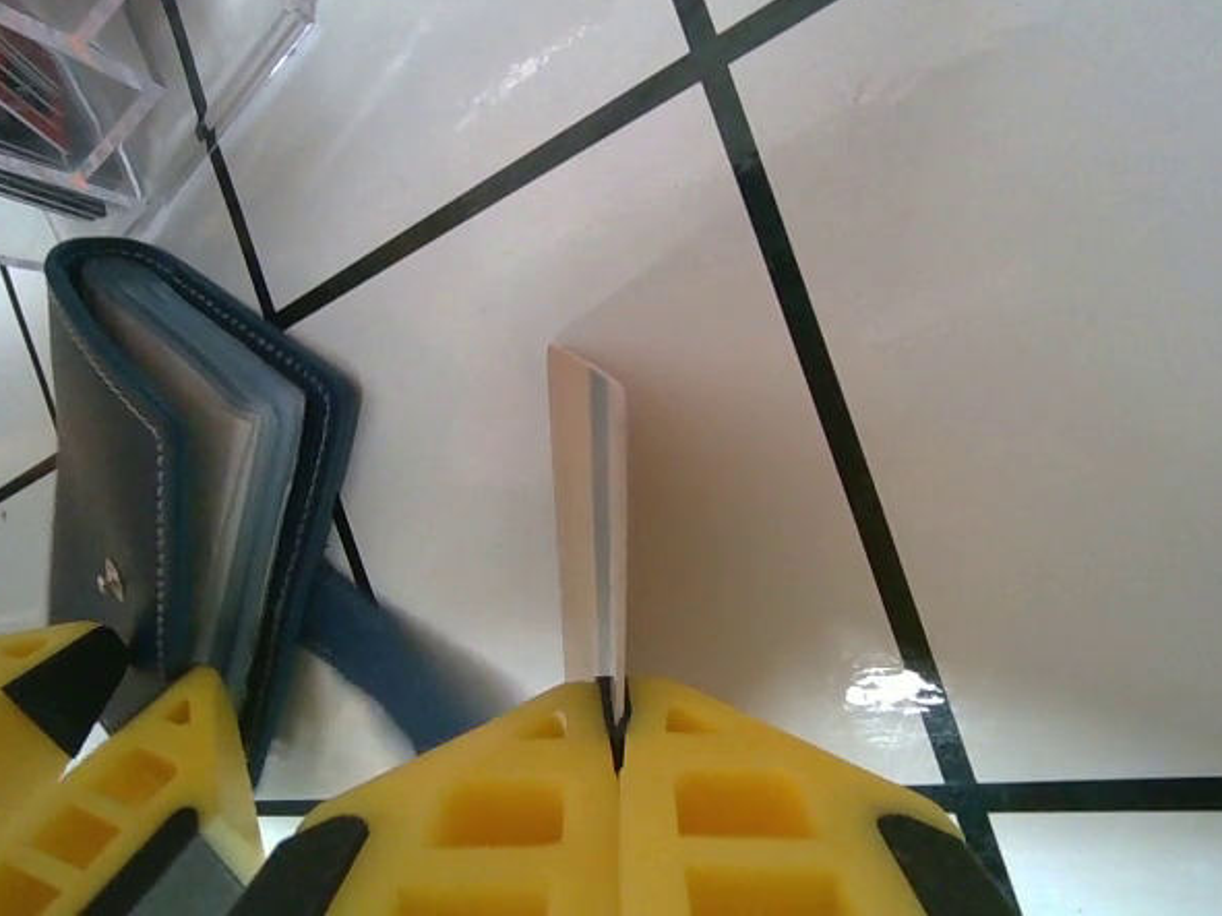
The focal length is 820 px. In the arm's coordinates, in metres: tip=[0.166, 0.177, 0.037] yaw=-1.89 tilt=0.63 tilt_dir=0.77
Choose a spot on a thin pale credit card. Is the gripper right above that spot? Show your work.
Thin pale credit card: pixel (592, 524)
Going straight down, the gripper lands at: (730, 633)
Gap right in the image ≈ -0.021 m
Gap up in the image ≈ 0.014 m
Image right, in the arm's axes = (cos(yaw), sin(yaw)) = (cos(-1.89), sin(-1.89)) = (-0.314, -0.949)
Image up, in the arm's axes = (-sin(yaw), cos(yaw)) = (0.949, -0.314)
Move = gap right · image right + gap up · image up = -0.021 · (-0.314, -0.949) + 0.014 · (0.949, -0.314) = (0.020, 0.016) m
Target = tip + move = (0.166, 0.177) + (0.020, 0.016) = (0.186, 0.193) m
Length of the move = √(0.020² + 0.016²) = 0.026 m
Lined up (within 0.02 m)? 0.026 ≥ 0.02, so no
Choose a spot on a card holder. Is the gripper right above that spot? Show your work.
Card holder: pixel (187, 482)
Going straight down, the gripper lands at: (730, 633)
Gap right in the image ≈ -0.089 m
Gap up in the image ≈ 0.018 m
Image right, in the arm's axes = (cos(yaw), sin(yaw)) = (cos(-1.89), sin(-1.89)) = (-0.314, -0.949)
Image up, in the arm's axes = (-sin(yaw), cos(yaw)) = (0.949, -0.314)
Move = gap right · image right + gap up · image up = -0.089 · (-0.314, -0.949) + 0.018 · (0.949, -0.314) = (0.045, 0.079) m
Target = tip + move = (0.166, 0.177) + (0.045, 0.079) = (0.211, 0.256) m
Length of the move = √(0.045² + 0.079²) = 0.091 m
Lined up (within 0.02 m)? 0.091 ≥ 0.02, so no
